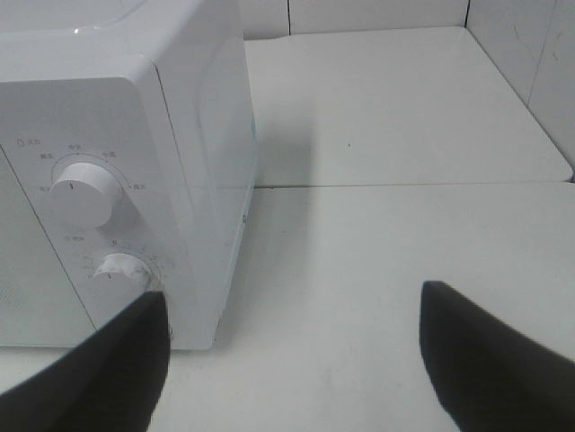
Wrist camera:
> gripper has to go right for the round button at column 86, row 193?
No
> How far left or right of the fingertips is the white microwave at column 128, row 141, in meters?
0.077 meters left
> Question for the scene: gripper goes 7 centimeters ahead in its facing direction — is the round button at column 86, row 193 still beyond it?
Yes
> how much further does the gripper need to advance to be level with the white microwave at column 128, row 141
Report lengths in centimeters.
12.1 centimeters
